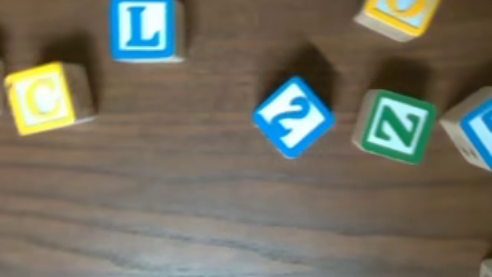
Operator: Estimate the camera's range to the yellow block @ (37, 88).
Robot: ~9.6 inches.
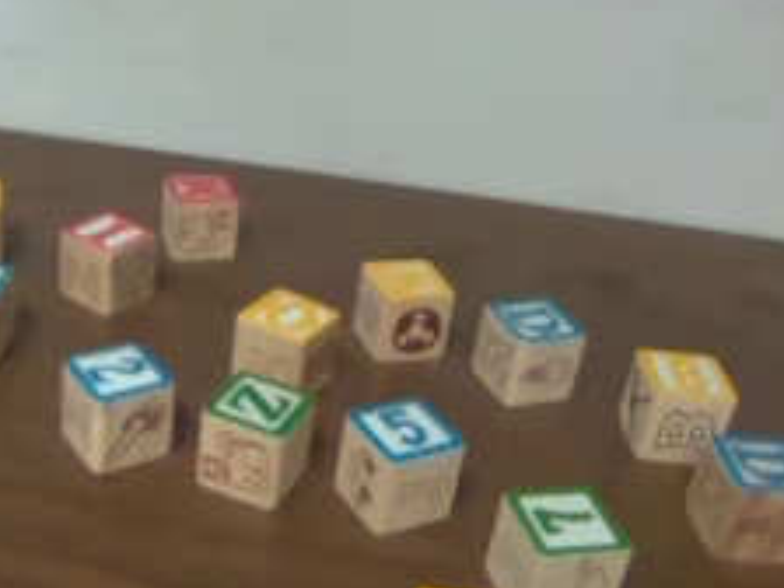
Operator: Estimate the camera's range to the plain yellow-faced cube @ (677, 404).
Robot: ~16.1 inches.
